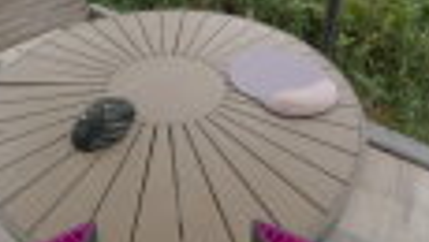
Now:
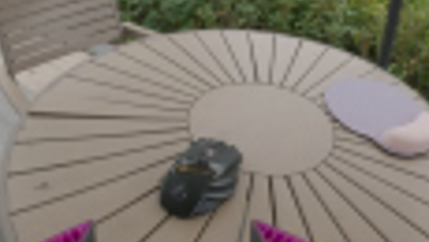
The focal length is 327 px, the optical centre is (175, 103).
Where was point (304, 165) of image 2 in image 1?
[186, 118]
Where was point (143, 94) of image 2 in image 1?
[80, 67]
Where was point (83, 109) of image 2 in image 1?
[35, 79]
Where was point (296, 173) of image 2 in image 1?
[178, 123]
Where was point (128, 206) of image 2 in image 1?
[51, 144]
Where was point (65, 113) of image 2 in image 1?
[21, 83]
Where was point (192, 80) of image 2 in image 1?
[121, 54]
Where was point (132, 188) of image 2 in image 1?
[56, 132]
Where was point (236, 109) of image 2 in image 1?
[148, 76]
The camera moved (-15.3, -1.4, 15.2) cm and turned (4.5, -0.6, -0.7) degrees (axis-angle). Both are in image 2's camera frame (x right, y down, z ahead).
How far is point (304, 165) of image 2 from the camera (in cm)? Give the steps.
Match in image 1: (186, 118)
Lens distortion: too large to triangulate
Depth by eye ≈ 43.0 cm
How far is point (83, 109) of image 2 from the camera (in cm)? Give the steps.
Match in image 1: (35, 79)
Lens distortion: too large to triangulate
Depth by eye ≈ 54.6 cm
